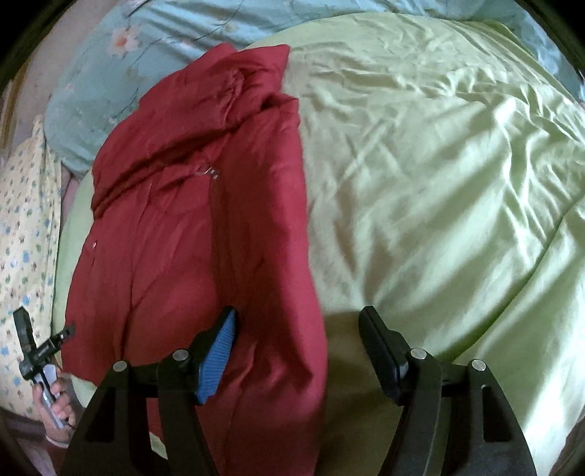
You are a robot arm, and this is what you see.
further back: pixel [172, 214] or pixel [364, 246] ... pixel [172, 214]
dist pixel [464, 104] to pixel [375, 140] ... 11.9cm
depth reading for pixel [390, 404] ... 8.5cm
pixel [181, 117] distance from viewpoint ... 23.3cm
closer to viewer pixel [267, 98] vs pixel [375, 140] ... pixel [375, 140]
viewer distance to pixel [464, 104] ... 14.2cm
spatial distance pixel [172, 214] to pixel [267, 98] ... 16.3cm
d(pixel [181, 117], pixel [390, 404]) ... 35.4cm
